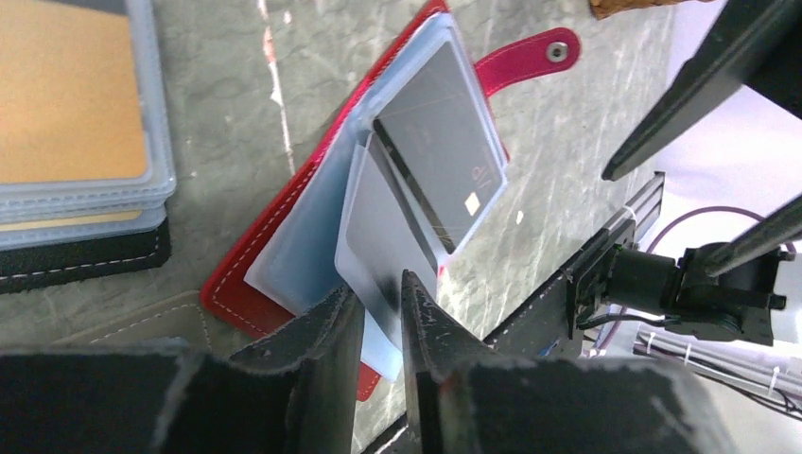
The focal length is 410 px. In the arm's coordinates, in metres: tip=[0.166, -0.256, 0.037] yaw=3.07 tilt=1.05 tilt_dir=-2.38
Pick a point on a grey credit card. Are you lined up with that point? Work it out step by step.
Grey credit card: at (427, 125)
Spot straight below the gripper: (382, 277)
Error right in the picture: about 0.036 m
Error up in the picture: about 0.056 m
Picture right, in the arm's axes = (cos(yaw), sin(yaw)) = (cos(3.07), sin(3.07)) = (-0.997, 0.072)
Picture up, in the arm's axes = (-sin(yaw), cos(yaw)) = (-0.072, -0.997)
Move = error right * picture right + error up * picture up = 0.036 * (-0.997, 0.072) + 0.056 * (-0.072, -0.997) = (-0.040, -0.053) m
New position = tip + move = (0.166, -0.256) + (-0.040, -0.053) = (0.126, -0.309) m
Distance to move = sqrt((-0.040)^2 + (-0.053)^2) = 0.066 m
Lined up (within 0.02 m)? 0.066 >= 0.02, so no
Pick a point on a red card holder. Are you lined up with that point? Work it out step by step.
Red card holder: at (527, 59)
Spot straight below the gripper: (382, 277)
Error right in the picture: about 0.092 m
Error up in the picture: about 0.089 m
Picture right, in the arm's axes = (cos(yaw), sin(yaw)) = (cos(3.07), sin(3.07)) = (-0.997, 0.072)
Picture up, in the arm's axes = (-sin(yaw), cos(yaw)) = (-0.072, -0.997)
Move = error right * picture right + error up * picture up = 0.092 * (-0.997, 0.072) + 0.089 * (-0.072, -0.997) = (-0.098, -0.082) m
New position = tip + move = (0.166, -0.256) + (-0.098, -0.082) = (0.068, -0.338) m
Distance to move = sqrt((-0.098)^2 + (-0.082)^2) = 0.128 m
Lined up (within 0.02 m)? 0.128 >= 0.02, so no
